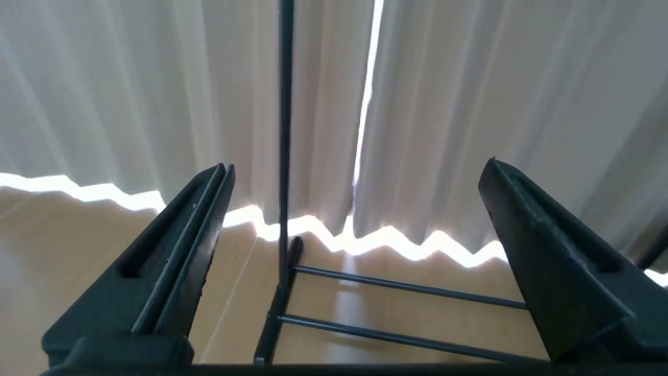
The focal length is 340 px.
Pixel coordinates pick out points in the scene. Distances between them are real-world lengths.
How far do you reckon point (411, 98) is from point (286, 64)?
0.379 m.
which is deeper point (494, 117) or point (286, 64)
Point (494, 117).
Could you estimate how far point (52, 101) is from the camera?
0.991 m.
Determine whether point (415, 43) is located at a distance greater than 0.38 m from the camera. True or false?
True.
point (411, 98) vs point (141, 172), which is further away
Point (141, 172).
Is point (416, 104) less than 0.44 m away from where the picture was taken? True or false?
False.
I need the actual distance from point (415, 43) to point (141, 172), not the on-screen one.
0.899 m.
